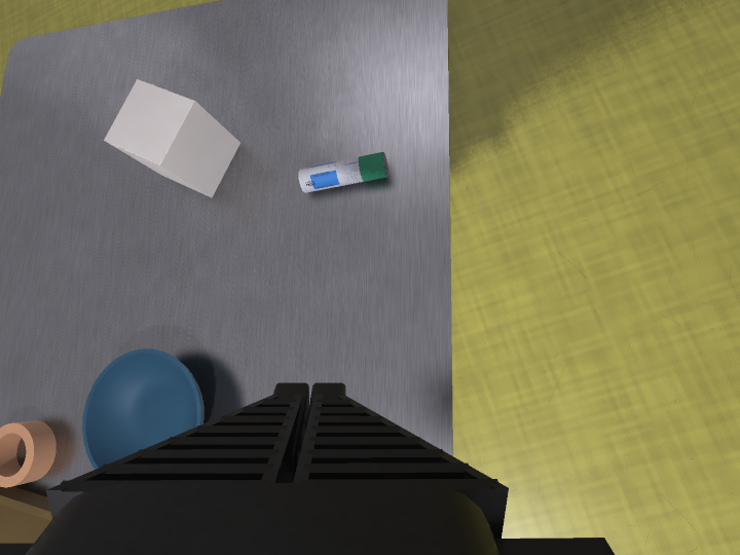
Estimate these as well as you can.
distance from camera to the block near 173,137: 31.9cm.
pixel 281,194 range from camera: 36.3cm.
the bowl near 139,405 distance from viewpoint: 35.3cm.
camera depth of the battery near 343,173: 33.4cm.
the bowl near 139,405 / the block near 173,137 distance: 20.2cm.
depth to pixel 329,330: 33.2cm.
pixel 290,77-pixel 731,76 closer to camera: Pixel 731,76.
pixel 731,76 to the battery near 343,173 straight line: 26.3cm.
